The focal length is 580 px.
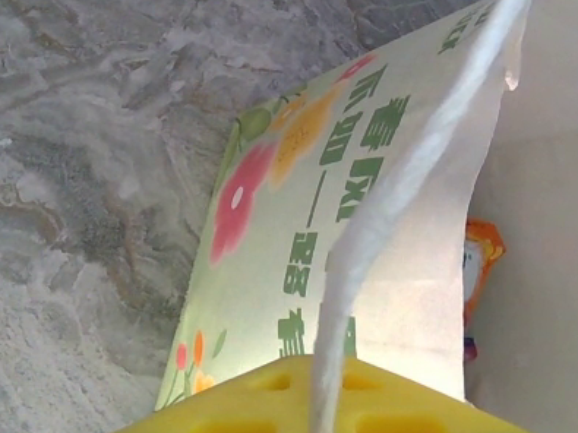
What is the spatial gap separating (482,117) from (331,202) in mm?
67

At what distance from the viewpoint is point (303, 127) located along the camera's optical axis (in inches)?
9.72

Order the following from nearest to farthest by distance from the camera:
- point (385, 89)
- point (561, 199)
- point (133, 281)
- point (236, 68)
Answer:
point (385, 89), point (561, 199), point (133, 281), point (236, 68)

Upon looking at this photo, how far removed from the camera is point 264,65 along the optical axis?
40.6 centimetres

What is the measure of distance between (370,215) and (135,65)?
32.3 cm

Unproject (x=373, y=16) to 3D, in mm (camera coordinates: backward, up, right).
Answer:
(-461, 165, 70)

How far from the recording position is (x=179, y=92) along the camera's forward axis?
1.225 ft

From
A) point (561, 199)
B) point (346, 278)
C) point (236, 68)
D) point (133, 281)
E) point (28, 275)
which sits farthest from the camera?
point (236, 68)

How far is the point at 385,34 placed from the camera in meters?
0.465

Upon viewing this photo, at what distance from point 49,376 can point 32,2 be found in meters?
0.216

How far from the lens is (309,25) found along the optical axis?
1.407 feet

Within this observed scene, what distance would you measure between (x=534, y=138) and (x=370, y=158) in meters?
0.142

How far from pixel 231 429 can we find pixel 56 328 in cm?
28.1

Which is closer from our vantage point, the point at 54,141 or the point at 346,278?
the point at 346,278

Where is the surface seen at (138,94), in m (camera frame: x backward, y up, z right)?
(-0.360, 0.077, -0.095)

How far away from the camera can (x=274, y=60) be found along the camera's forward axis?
0.411m

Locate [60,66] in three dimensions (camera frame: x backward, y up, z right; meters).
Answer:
(-0.339, 0.090, -0.136)

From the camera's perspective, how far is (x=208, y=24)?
389 mm

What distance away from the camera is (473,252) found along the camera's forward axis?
289 millimetres

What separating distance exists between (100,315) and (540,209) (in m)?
0.249

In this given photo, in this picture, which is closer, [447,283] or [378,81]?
[447,283]

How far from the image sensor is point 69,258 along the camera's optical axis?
0.331 m
